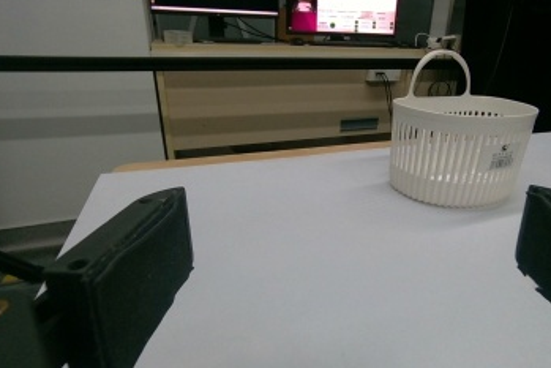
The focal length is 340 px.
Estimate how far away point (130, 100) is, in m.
1.282
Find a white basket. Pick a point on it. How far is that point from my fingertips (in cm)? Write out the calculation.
Where the fingertips would meet: at (345, 201), depth: about 11.4 cm
White basket: at (460, 150), depth: about 33.9 cm
Ahead = object depth - fingertip depth = 33.9 - 11.4 = 22.5 cm
Right of the fingertips: about 13.3 cm
Down from the fingertips: about -3.5 cm
Straight-line distance = sqrt(ahead^2 + right^2 + down^2) = sqrt(22.5^2 + 13.3^2 + (-3.5)^2) = 26.4 cm
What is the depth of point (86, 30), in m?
1.147
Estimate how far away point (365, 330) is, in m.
0.209
